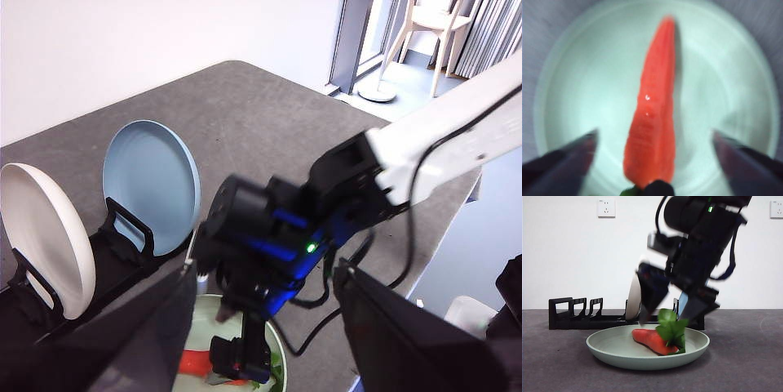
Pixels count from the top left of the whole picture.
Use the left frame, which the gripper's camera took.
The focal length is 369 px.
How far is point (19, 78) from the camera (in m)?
0.733
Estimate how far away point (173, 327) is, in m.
0.105
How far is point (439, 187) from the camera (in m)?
0.767
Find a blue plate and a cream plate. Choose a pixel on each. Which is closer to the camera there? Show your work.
Blue plate: at (153, 192), depth ≈ 57.9 cm
Cream plate: at (41, 237), depth ≈ 50.1 cm
Compare the depths: 50.1 < 57.9
Closer: cream plate
